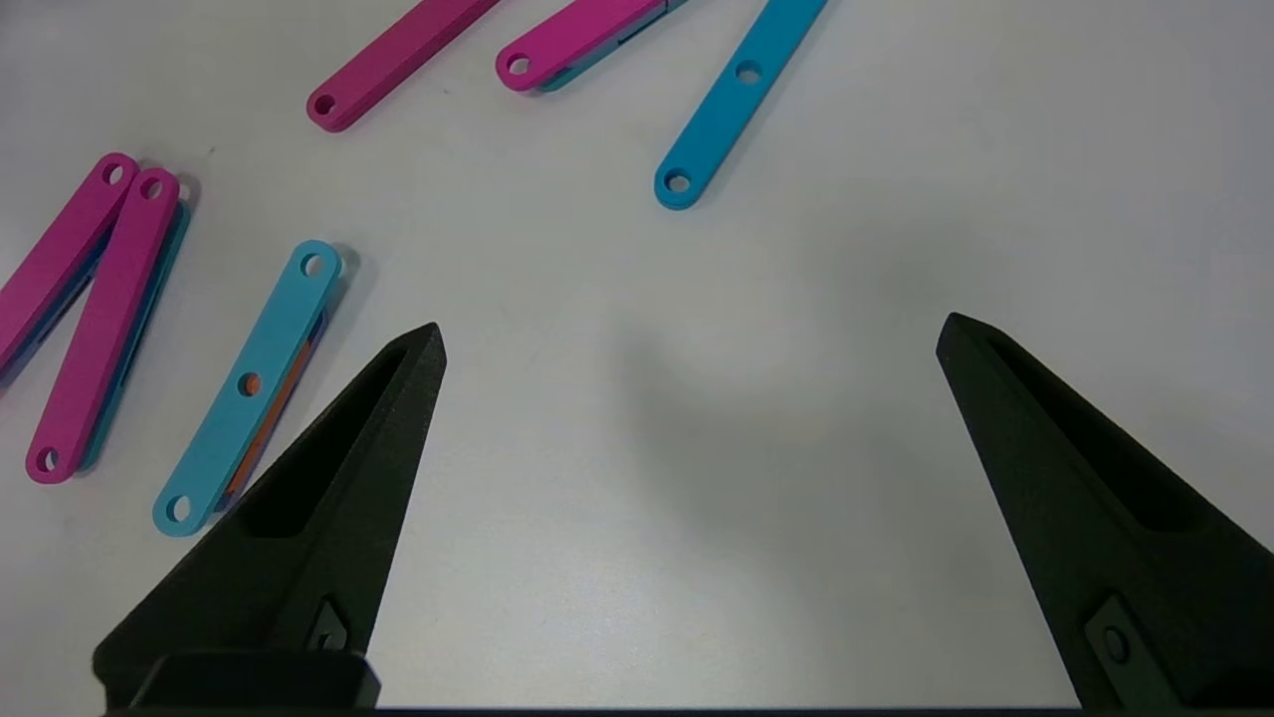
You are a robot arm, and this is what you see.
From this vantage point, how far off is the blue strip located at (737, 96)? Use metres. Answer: 0.240 metres
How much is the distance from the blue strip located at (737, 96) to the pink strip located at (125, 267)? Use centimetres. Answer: 24.7 centimetres
